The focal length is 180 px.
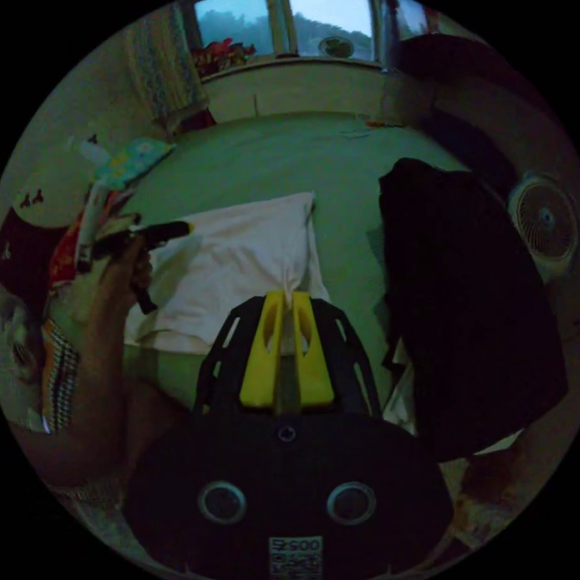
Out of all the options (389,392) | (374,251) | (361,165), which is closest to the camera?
(389,392)

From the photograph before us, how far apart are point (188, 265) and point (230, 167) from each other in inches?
21.86

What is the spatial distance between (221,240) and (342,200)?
1.195ft

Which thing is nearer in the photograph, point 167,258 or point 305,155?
point 167,258

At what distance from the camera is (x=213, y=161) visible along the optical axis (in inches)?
31.07

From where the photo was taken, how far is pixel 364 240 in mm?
410

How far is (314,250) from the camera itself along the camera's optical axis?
16.07 inches

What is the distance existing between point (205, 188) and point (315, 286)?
640 millimetres

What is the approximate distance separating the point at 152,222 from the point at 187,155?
824 mm

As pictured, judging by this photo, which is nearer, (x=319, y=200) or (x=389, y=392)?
(x=389, y=392)

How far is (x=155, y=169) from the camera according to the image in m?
1.027

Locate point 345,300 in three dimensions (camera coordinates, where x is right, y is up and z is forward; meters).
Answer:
(0.112, -0.021, 0.352)

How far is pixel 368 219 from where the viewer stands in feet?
1.442

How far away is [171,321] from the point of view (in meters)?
0.376

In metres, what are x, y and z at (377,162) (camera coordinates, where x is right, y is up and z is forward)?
(0.360, 0.537, 0.598)

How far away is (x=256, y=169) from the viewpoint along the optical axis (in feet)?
2.133

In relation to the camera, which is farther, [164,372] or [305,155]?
[305,155]

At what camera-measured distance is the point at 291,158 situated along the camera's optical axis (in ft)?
2.180

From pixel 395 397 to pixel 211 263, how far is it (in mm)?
493

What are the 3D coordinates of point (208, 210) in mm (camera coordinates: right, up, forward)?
(-279, 275, 553)

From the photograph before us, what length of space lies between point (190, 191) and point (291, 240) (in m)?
0.590

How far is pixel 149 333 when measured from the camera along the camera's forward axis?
0.375 m

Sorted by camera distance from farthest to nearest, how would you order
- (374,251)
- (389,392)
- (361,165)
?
1. (361,165)
2. (374,251)
3. (389,392)
